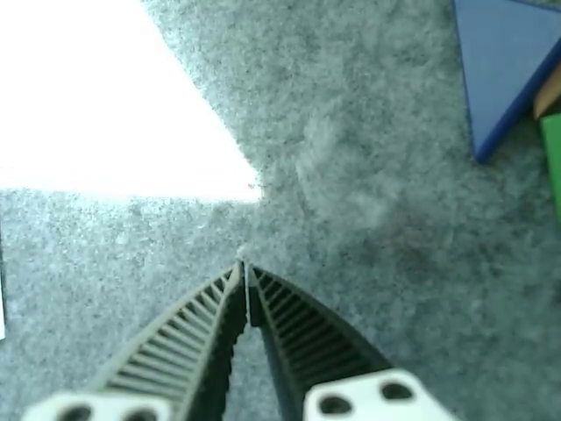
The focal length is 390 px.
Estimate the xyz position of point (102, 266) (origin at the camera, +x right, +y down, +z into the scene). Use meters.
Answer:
(-0.077, 0.024, 0.173)

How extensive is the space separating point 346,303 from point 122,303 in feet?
0.308

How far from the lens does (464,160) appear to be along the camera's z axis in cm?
13.3

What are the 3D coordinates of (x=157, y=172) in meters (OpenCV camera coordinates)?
(-0.054, -0.017, 0.172)

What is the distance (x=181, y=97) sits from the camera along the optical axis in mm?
174

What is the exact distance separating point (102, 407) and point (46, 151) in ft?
0.532

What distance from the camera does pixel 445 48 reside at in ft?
0.464

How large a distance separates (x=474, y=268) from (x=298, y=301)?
6.1 centimetres

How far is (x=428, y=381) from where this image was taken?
125 millimetres

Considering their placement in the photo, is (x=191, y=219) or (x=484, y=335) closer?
(x=484, y=335)

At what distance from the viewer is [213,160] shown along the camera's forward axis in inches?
6.46

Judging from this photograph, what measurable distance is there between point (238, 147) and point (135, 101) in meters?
0.059

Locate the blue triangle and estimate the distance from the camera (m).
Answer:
(504,71), 0.120 m

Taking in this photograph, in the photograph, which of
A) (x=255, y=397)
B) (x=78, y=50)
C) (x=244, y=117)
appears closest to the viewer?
(x=255, y=397)

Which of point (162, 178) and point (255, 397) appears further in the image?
point (162, 178)

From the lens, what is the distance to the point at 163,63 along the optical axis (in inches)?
7.11

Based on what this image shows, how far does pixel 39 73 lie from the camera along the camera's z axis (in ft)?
0.671

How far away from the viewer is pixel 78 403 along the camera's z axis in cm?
7.1
